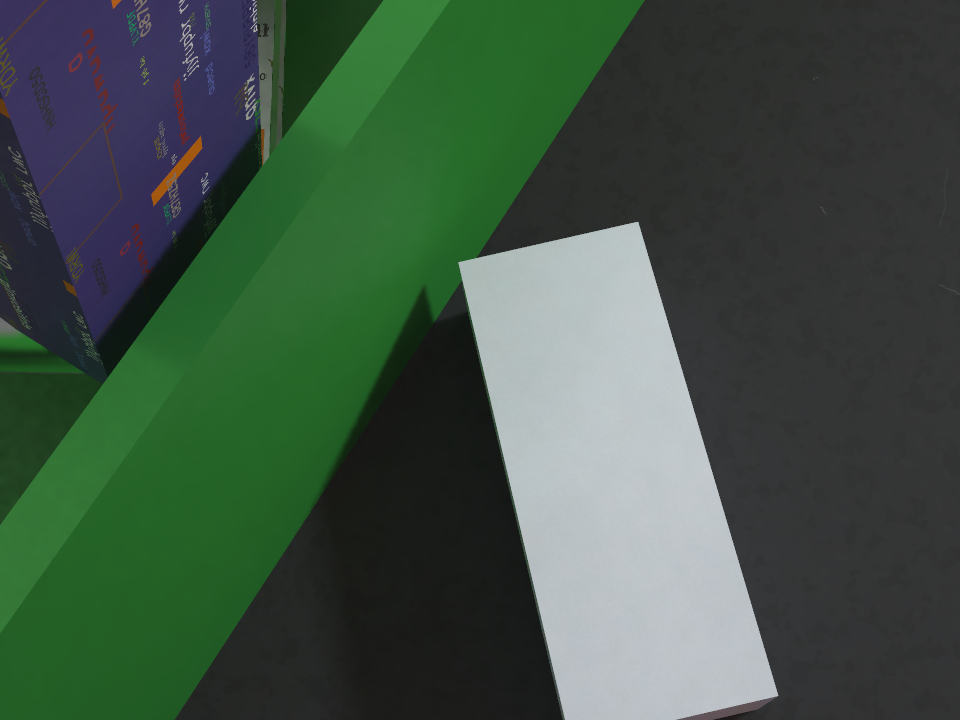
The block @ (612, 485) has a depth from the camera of 317 millimeters.
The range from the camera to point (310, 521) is 354 millimeters.
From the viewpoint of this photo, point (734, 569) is 307 millimeters away.
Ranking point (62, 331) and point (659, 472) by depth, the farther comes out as point (659, 472).
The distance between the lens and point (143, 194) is 236 millimeters.
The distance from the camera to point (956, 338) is 360 millimeters.
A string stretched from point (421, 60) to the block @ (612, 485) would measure 116 millimeters.
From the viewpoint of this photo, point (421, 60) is 271 millimeters away.
